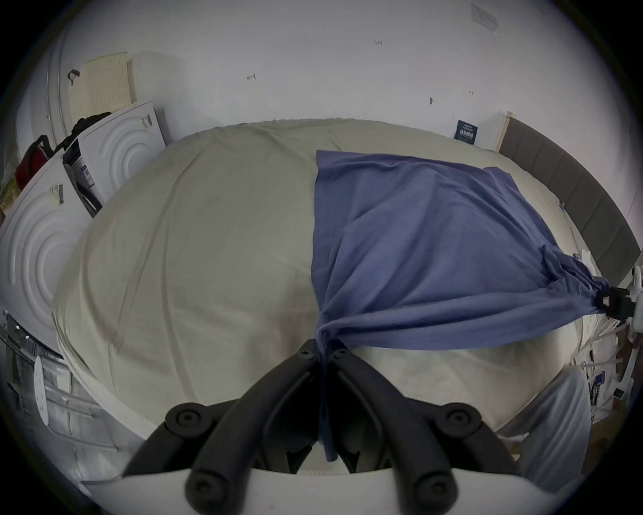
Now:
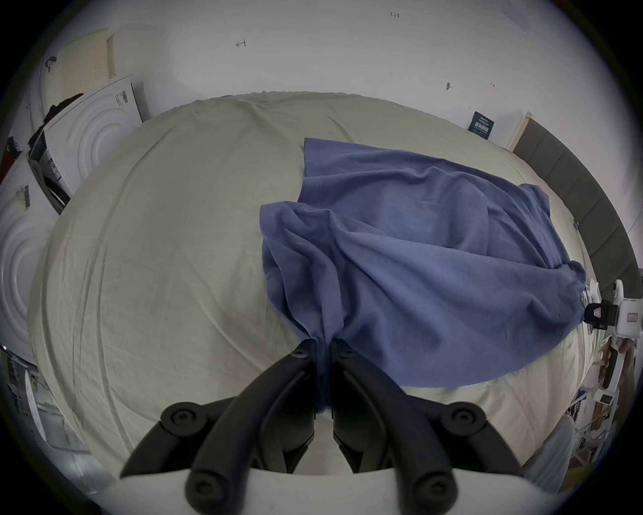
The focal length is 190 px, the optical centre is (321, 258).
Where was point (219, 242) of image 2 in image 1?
[268, 212]
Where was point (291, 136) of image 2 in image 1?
[306, 155]
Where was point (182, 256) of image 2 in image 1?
[243, 221]
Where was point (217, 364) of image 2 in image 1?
[270, 268]
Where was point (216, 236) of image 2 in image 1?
[265, 209]
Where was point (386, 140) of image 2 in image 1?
[372, 153]
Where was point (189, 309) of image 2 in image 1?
[250, 244]
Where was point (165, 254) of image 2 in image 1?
[229, 221]
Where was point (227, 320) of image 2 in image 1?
[277, 246]
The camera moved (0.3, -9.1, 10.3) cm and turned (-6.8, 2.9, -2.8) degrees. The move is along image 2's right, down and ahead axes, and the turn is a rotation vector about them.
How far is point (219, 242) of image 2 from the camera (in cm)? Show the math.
Match in image 1: (268, 212)
Lens distortion: too large to triangulate
Estimated depth ≈ 15.9 cm
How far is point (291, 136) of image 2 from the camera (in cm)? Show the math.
Match in image 1: (306, 155)
Lens distortion: too large to triangulate
Estimated depth ≈ 27.1 cm
